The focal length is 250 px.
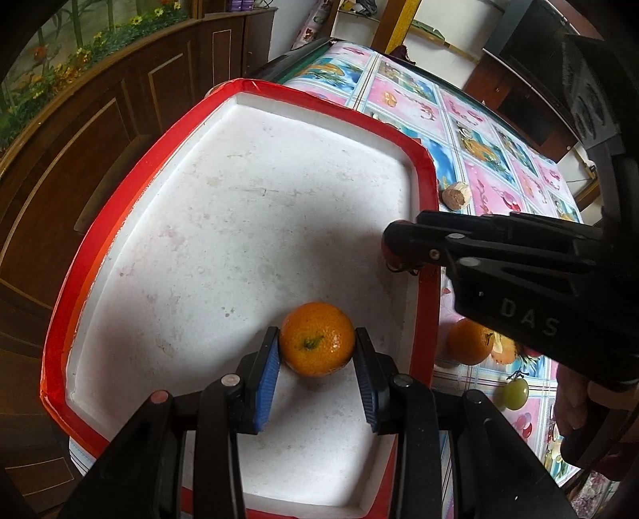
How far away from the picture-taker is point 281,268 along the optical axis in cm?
14.2

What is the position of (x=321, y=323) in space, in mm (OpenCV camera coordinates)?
(2, 22, 99)

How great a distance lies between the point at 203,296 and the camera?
4.90 inches

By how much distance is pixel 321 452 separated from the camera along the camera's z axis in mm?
107

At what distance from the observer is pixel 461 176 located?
0.239 metres

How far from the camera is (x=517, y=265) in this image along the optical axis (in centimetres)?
6.2

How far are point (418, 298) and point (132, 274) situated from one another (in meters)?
0.176

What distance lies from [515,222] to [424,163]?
0.118 metres

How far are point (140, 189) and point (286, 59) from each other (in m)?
0.349

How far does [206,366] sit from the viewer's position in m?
0.111

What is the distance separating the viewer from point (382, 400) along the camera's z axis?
7.0cm

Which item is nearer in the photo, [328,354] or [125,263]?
[328,354]

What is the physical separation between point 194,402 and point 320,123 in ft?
0.756

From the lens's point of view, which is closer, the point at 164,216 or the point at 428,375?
the point at 428,375

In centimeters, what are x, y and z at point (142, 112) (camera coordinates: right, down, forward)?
(-66.7, -60.3, 61.6)

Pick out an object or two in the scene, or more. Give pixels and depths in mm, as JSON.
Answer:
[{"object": "red-rimmed white tray", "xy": [425, 167], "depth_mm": 194}, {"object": "mandarin", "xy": [317, 344], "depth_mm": 95}]

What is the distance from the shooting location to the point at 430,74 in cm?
41.7
